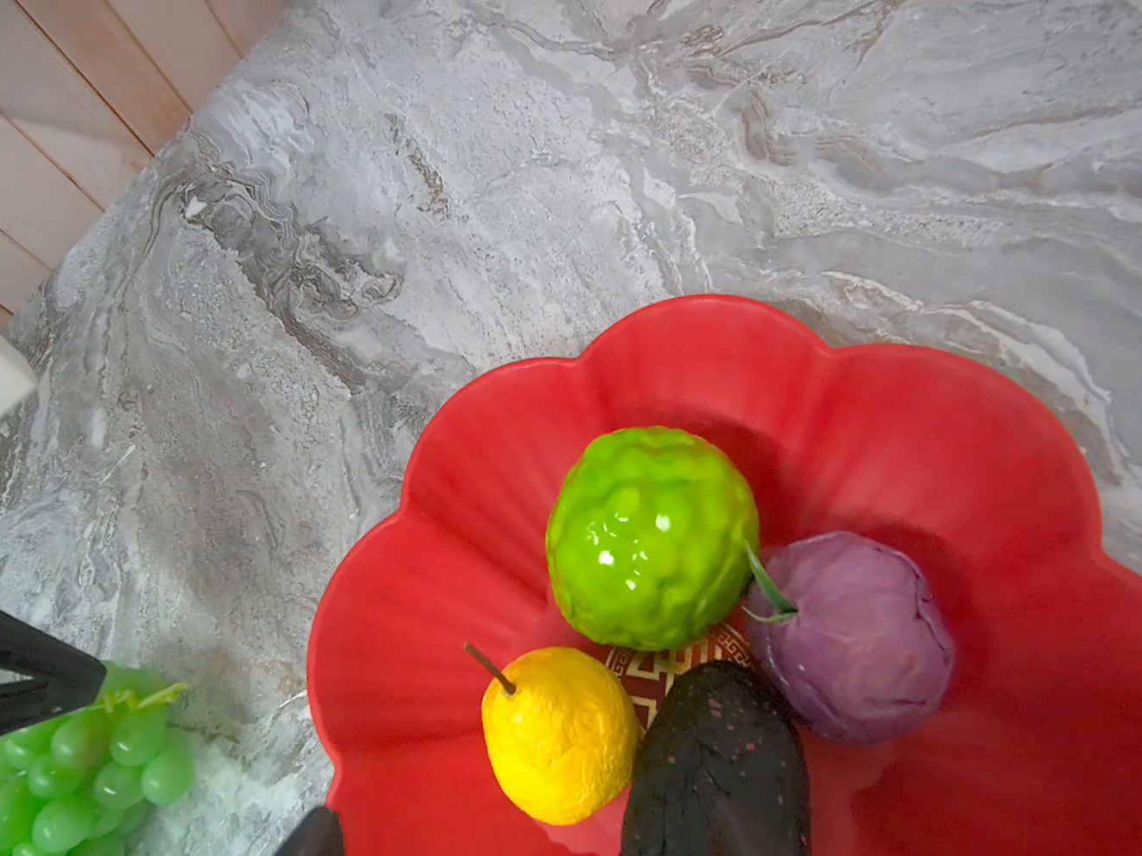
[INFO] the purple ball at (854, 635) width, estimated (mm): 48
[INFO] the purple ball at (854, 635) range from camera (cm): 15.5
